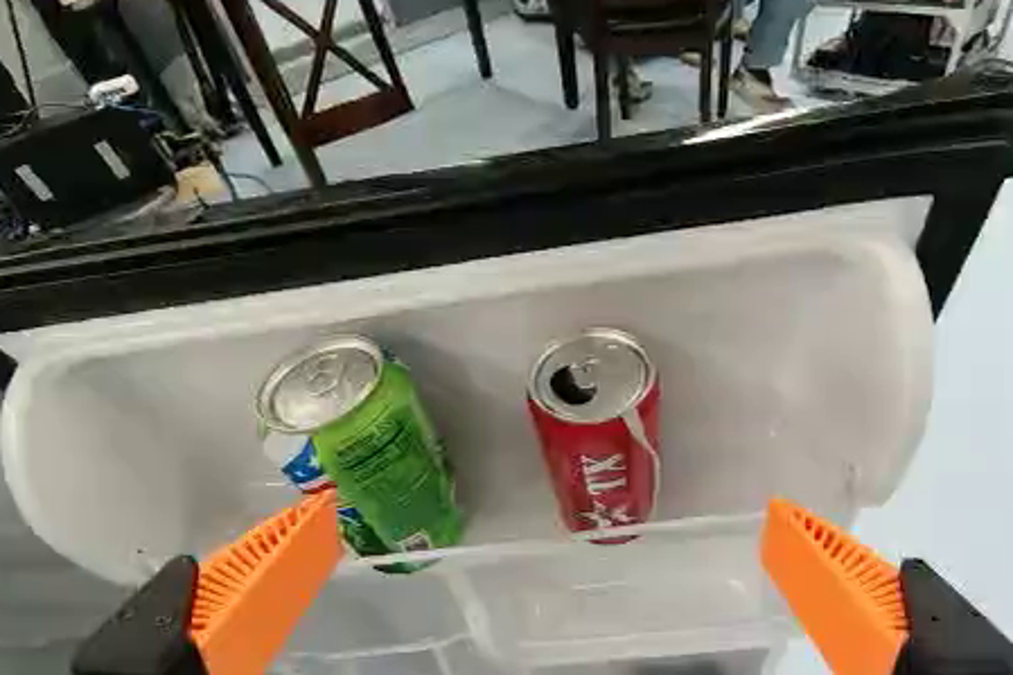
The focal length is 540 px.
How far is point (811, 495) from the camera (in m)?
0.272
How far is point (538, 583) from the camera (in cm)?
36.4
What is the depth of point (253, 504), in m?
0.322
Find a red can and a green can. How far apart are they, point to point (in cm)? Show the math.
Red can: at (608, 468), depth ≈ 22.4 cm
Green can: at (389, 468), depth ≈ 22.1 cm
Gap in the image plane ≈ 9.0 cm
Depth gap = 22.4 - 22.1 = 0.3 cm
Total distance = √(gap in the image plane² + depth gap²) = √(9.0² + 0.3²) = 9.0 cm
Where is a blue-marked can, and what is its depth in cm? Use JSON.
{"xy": [298, 463], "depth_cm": 20.7}
